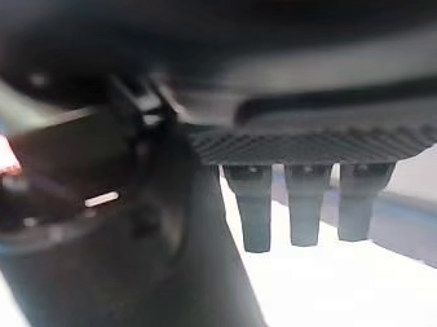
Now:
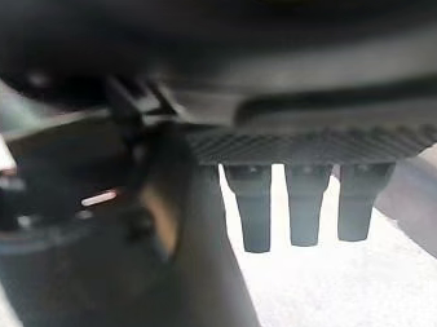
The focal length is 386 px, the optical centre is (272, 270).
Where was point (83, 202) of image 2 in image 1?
on the gripper
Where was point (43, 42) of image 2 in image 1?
on the gripper
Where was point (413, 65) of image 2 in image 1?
on the gripper
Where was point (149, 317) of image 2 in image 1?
on the gripper
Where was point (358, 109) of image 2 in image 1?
on the gripper
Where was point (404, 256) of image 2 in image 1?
out of view
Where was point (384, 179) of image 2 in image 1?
on the gripper
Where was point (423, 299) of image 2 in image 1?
out of view
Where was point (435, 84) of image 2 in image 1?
on the gripper
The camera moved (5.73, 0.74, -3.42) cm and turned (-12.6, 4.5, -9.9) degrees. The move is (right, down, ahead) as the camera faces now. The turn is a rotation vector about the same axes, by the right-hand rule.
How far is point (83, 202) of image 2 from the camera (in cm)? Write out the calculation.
Same point in image 1: it moves with the camera, so can't triangulate
Estimated depth: about 5.7 cm
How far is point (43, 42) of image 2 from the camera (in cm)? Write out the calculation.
Same point in image 1: it moves with the camera, so can't triangulate
Estimated depth: about 4.6 cm
